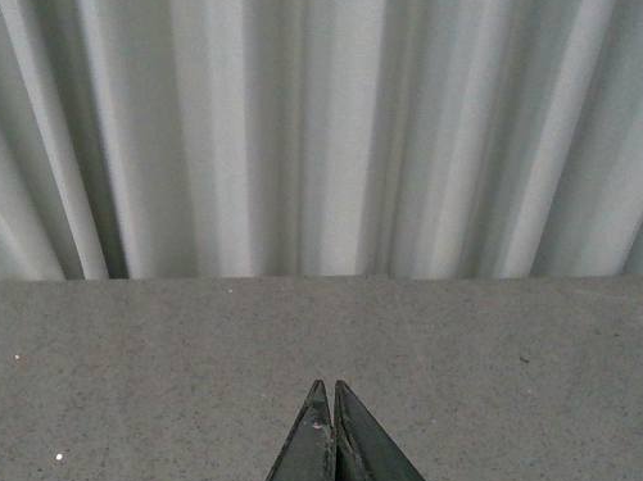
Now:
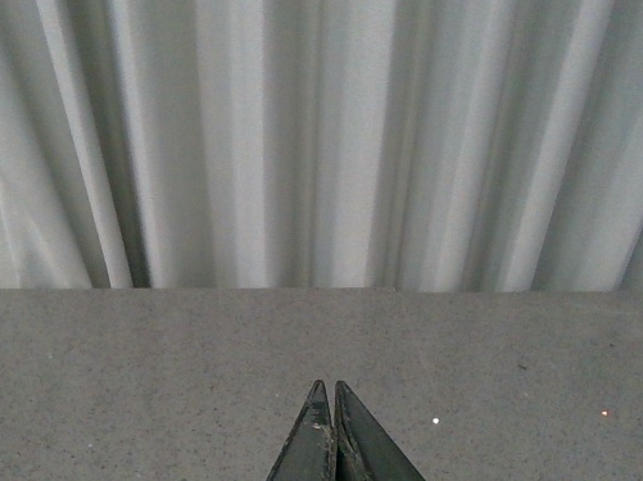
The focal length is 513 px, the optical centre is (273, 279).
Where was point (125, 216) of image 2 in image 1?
[98, 202]
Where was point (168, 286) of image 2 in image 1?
[147, 276]
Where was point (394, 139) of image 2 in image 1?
[386, 116]
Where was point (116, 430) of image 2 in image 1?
[88, 438]
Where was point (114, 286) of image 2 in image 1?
[89, 277]
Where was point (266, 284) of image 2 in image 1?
[251, 272]
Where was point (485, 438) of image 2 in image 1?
[487, 439]
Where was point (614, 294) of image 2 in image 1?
[616, 279]
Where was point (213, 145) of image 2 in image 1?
[191, 125]
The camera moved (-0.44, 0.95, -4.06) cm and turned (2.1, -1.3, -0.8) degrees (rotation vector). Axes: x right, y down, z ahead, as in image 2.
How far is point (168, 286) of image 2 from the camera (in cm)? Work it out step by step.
In image 1: (147, 276)
Lens distortion: small
Corrected for the turn = (147, 276) rotated by (-2.1, 1.3, 0.8) degrees = (159, 293)
Shift in x = 159 - 168 = -9 px, too small to triangulate
Depth ~ 70.2 cm
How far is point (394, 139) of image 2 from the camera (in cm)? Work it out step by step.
In image 1: (386, 116)
Lens distortion: small
Corrected for the turn = (386, 116) rotated by (-2.1, 1.3, 0.8) degrees = (399, 137)
Shift in x = 399 - 394 = 5 px, too small to triangulate
Depth ~ 60.4 cm
